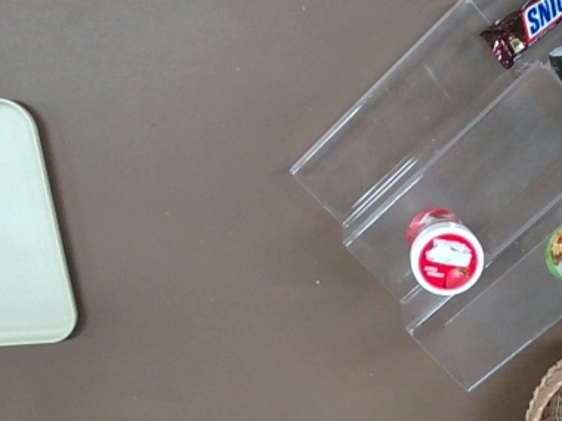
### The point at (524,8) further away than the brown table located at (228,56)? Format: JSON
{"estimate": false}

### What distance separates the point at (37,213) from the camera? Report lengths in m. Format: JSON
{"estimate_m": 0.645}

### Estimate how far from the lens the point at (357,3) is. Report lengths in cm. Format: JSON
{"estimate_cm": 55.4}

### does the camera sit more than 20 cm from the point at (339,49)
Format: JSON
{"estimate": true}

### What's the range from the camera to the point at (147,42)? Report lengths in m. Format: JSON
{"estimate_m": 0.591}

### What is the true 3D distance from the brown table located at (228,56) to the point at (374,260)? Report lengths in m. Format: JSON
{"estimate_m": 0.244}

